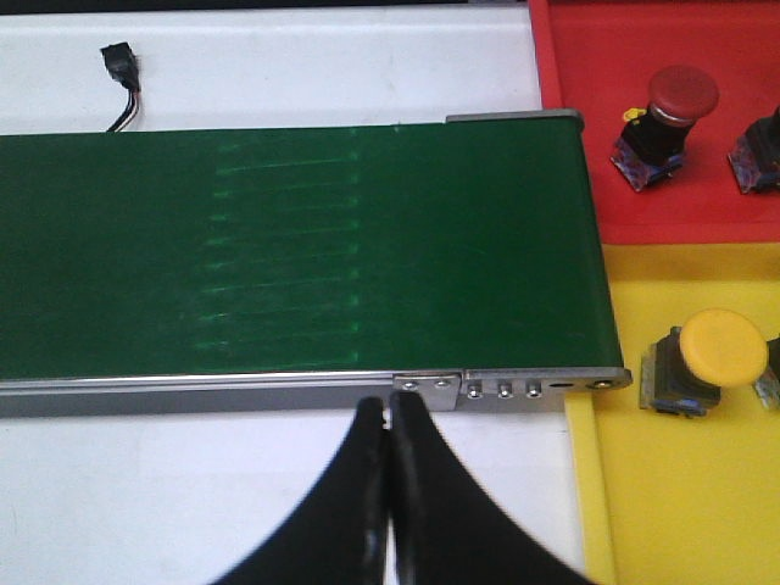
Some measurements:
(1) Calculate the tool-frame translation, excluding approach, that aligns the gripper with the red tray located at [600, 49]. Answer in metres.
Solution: The gripper should go 0.157 meters right and 0.073 meters up.
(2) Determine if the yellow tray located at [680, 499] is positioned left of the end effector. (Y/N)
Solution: N
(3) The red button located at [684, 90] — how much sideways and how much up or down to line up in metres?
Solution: 0.163 meters right and 0.050 meters up, roughly.
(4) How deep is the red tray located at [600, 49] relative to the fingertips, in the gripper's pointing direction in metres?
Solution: 0.395 meters from the fingertips.
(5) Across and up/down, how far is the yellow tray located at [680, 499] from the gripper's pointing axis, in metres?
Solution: Move 0.151 meters right and 0.151 meters down.
